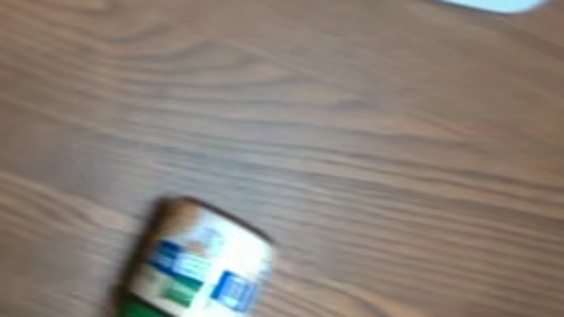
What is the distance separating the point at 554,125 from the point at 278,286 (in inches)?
9.27

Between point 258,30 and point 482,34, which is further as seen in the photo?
point 482,34

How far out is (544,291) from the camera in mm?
490

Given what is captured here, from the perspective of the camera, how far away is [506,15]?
1.645ft

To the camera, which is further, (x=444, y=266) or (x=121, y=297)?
(x=444, y=266)

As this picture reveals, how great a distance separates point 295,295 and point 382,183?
0.10 meters

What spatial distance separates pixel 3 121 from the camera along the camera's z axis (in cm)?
38.5

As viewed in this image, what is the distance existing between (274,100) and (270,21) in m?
0.05

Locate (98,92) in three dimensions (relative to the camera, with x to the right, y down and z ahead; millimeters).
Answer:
(-114, -41, 404)

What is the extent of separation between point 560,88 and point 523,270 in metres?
0.14

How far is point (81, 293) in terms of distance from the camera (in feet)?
1.28

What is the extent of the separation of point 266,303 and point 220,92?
0.14 m

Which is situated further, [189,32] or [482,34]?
[482,34]

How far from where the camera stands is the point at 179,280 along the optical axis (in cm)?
34.7

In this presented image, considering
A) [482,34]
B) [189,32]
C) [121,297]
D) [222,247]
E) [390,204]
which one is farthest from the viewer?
[482,34]

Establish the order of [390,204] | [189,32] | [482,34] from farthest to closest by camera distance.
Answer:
[482,34], [390,204], [189,32]

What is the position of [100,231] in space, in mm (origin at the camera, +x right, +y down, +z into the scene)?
(-110, 44, 398)

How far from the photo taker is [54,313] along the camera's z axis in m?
0.39

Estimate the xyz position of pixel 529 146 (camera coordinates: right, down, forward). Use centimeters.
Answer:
(17.3, -0.9, 49.8)

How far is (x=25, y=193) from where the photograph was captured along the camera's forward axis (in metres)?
0.39

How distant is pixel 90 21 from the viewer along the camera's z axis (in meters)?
0.41

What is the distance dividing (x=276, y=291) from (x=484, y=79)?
8.27 inches

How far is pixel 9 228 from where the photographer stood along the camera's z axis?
381 millimetres
